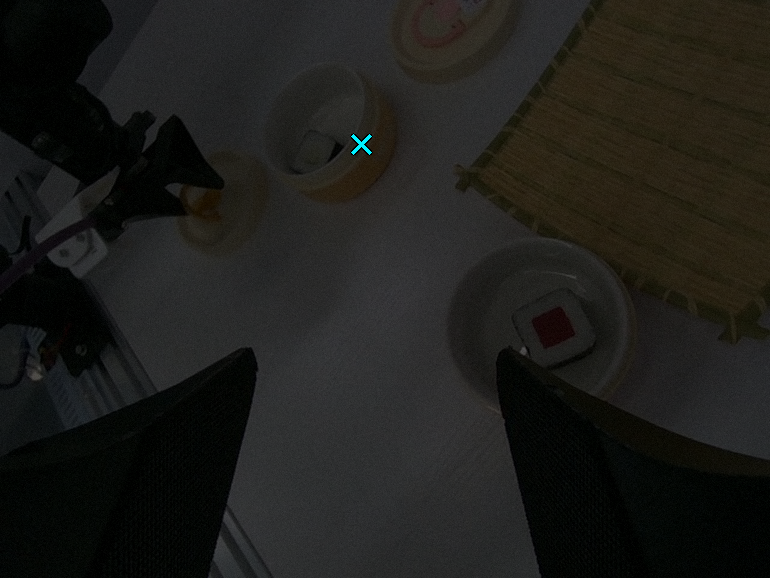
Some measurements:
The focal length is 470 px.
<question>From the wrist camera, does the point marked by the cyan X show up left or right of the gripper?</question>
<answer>left</answer>
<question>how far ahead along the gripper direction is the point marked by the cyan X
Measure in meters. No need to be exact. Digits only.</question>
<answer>0.26</answer>
